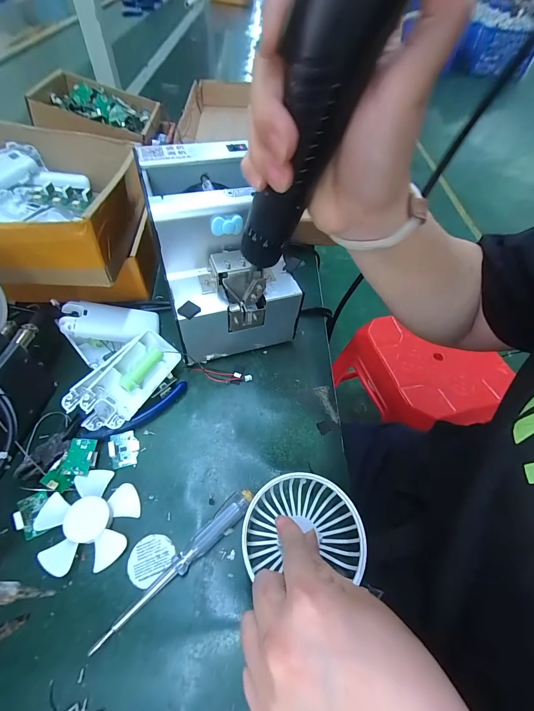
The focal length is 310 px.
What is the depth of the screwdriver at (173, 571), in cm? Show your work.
Edges: (251, 492), (91, 656)
Physical span across the line of sight ≈ 17.2 cm
Apparent span = sqrt((251 - 91)^2 + (656 - 492)^2) = 229 px
Depth = focal length * physical span / apparent span = 310 * 17.2 / 229 = 23.3 cm
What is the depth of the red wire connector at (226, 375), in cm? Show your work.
Edges: (192, 368), (252, 379)
Physical span across the line of sight ≈ 6.5 cm
Apparent span = sqrt((252 - 192)^2 + (379 - 368)^2) = 61 px
Depth = focal length * physical span / apparent span = 310 * 6.5 / 61 = 33.0 cm
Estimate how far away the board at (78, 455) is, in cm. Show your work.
Edges: (78, 438), (79, 476)
Physical span across the line of sight ≈ 3.2 cm
Apparent span = sqrt((79 - 78)^2 + (476 - 438)^2) = 38 px
Depth = focal length * physical span / apparent span = 310 * 3.2 / 38 = 26.1 cm
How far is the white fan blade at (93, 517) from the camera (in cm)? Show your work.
Edges: (36, 517), (139, 517)
Physical span across the line of sight ≈ 8.1 cm
Apparent span = 139 - 36 = 103 px
Depth = focal length * physical span / apparent span = 310 * 8.1 / 103 = 24.4 cm
